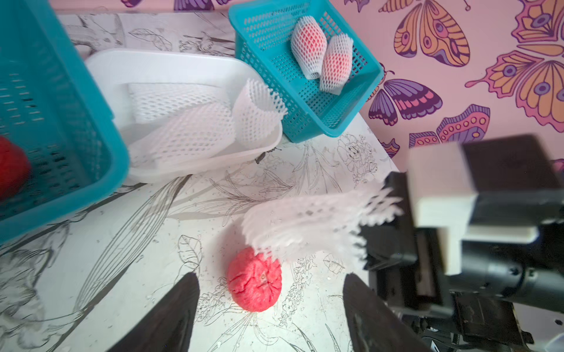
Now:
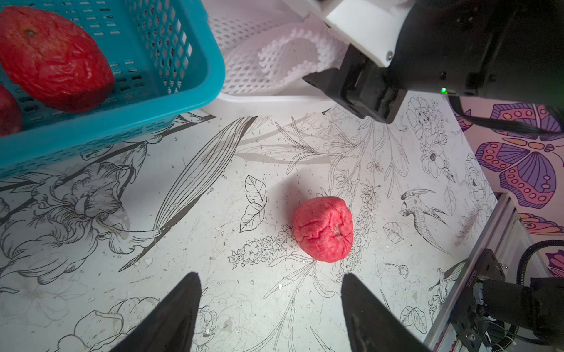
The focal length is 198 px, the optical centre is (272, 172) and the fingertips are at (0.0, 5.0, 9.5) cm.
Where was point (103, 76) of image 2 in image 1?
[15, 170]
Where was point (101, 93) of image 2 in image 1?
[13, 185]
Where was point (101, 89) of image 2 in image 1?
[12, 182]
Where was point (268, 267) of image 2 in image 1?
[204, 326]
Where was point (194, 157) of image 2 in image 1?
[123, 227]
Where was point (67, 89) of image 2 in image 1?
out of view
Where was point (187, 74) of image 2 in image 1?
[101, 162]
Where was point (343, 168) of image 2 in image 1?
[280, 210]
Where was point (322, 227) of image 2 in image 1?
[246, 280]
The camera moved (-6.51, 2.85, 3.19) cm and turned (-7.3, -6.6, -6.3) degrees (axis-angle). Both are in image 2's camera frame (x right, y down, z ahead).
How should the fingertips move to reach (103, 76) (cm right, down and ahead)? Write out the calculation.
In image 1: (15, 170)
Lens distortion: small, but non-square pixels can throw off triangulation
Depth ≈ 17.4 cm
Right of the camera ≈ -14.9 cm
Down from the camera ≈ -8.0 cm
From the fingertips = (right, down, depth) - fingertips = (-14.9, -8.0, 17.4) - (0.0, 5.0, 9.5) = (-14.9, -13.0, 7.9) cm
Would the fingertips close on that exact spot? no
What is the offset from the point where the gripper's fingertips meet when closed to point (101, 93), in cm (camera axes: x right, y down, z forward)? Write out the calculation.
In image 1: (13, 185)
Lens distortion: small, but non-square pixels can throw off triangulation
Depth ≈ 17.9 cm
Right of the camera ≈ -15.5 cm
Down from the camera ≈ -6.8 cm
From the fingertips = (right, down, depth) - fingertips = (-15.5, -6.8, 17.9) - (0.0, 5.0, 9.5) = (-15.5, -11.8, 8.4) cm
Would the fingertips close on that exact spot? no
